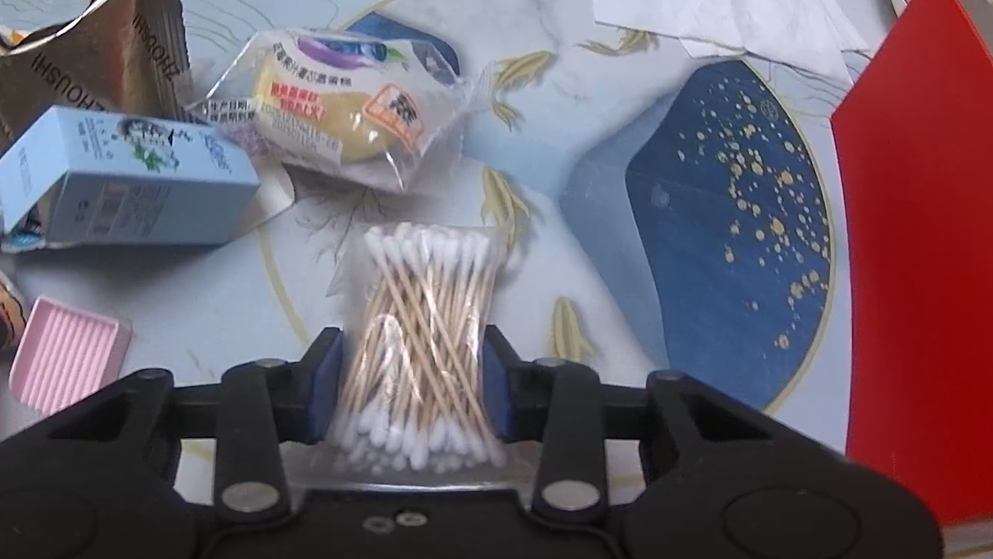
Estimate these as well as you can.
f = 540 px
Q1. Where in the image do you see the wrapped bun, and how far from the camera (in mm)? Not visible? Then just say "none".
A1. <344, 102>, 153 millimeters

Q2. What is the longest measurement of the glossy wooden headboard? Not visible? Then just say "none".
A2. none

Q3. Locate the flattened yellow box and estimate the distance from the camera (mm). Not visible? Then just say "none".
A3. none

